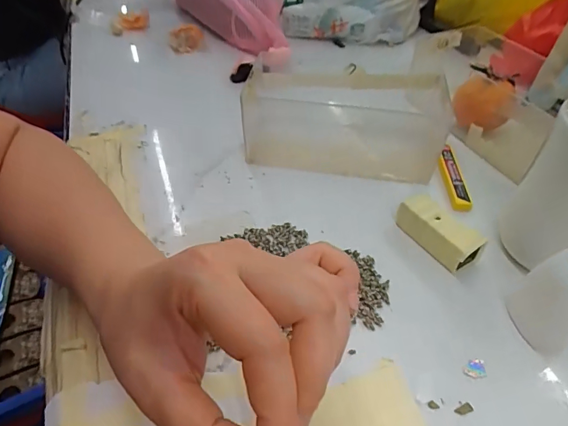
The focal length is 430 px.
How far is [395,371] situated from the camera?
0.874 feet

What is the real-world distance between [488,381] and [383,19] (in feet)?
1.569

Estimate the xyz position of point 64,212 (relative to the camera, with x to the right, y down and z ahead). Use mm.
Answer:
(-151, 0, 293)

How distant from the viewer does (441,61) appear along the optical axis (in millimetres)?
504

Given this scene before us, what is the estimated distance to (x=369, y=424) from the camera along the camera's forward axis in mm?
242

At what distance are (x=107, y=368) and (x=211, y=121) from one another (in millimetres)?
489

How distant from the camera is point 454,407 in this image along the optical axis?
0.252m

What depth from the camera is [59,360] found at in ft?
0.864

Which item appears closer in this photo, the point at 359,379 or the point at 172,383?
the point at 172,383

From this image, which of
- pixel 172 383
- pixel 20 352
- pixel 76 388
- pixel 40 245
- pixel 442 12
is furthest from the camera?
pixel 442 12

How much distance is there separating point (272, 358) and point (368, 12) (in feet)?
1.724

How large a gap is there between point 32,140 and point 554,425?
1.317 ft

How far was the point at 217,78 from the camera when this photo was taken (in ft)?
1.808

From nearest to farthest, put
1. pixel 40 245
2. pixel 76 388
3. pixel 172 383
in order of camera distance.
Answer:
pixel 172 383 < pixel 76 388 < pixel 40 245

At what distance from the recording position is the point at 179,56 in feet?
1.919

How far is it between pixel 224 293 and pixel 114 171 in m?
0.279

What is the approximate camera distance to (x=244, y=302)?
156mm

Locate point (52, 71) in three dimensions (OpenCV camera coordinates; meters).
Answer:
(-0.474, -0.290, 0.875)

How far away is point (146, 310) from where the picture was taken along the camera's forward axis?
0.567ft

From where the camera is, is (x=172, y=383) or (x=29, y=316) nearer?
(x=172, y=383)

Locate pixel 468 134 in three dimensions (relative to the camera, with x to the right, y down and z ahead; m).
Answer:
(0.185, -0.079, 0.428)

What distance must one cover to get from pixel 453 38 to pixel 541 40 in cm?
10.5
